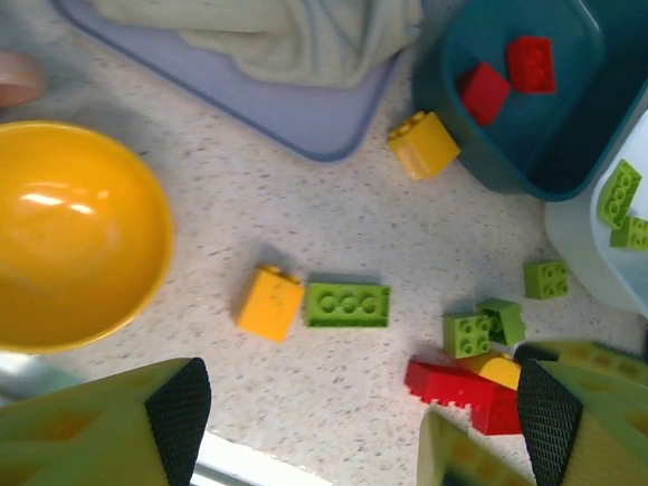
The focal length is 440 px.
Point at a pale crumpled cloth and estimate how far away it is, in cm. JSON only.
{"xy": [257, 10], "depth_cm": 26.4}
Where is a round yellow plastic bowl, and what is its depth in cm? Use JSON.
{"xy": [67, 236], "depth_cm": 24.5}
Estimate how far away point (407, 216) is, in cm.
34.8
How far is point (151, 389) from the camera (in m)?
0.073
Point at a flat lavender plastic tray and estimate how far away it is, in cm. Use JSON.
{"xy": [314, 124], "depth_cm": 31.6}
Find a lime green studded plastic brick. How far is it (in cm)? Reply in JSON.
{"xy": [346, 303], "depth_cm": 31.7}
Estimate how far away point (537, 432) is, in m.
0.083
